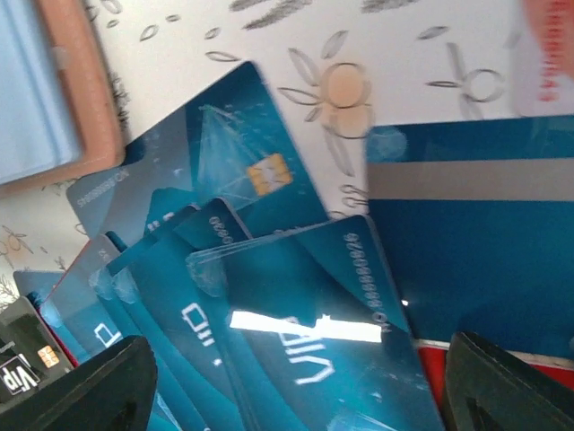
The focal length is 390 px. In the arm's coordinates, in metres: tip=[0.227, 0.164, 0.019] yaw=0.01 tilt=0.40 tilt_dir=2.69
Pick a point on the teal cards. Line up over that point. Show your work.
Teal cards: at (318, 305)
Where the gripper would land: (320, 331)
Error right in the picture ~ -0.001 m
Error up in the picture ~ 0.008 m
Picture right, in the arm's axes = (cos(yaw), sin(yaw)) = (cos(0.01), sin(0.01)) = (1.000, 0.010)
Picture up, in the arm's axes = (-sin(yaw), cos(yaw)) = (-0.010, 1.000)
Move = error right * picture right + error up * picture up = -0.001 * (1.000, 0.010) + 0.008 * (-0.010, 1.000) = (-0.001, 0.008) m
Goal = tip + move = (0.227, 0.164) + (-0.001, 0.008) = (0.226, 0.172) m
Distance to move = sqrt((-0.001)**2 + 0.008**2) = 0.008 m
Lined up already (within 0.02 m)? 0.008 < 0.02, so yes
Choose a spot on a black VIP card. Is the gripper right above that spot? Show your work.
Black VIP card: at (13, 364)
Where the gripper would land: (320, 331)
Error right in the picture ~ -0.149 m
Error up in the picture ~ -0.050 m
Picture right, in the arm's axes = (cos(yaw), sin(yaw)) = (cos(0.01), sin(0.01)) = (1.000, 0.010)
Picture up, in the arm's axes = (-sin(yaw), cos(yaw)) = (-0.010, 1.000)
Move = error right * picture right + error up * picture up = -0.149 * (1.000, 0.010) + (-0.050) * (-0.010, 1.000) = (-0.148, -0.051) m
Goal = tip + move = (0.227, 0.164) + (-0.148, -0.051) = (0.079, 0.113) m
Distance to move = sqrt((-0.148)**2 + (-0.051)**2) = 0.157 m
Lined up (within 0.02 m)? 0.157 >= 0.02, so no
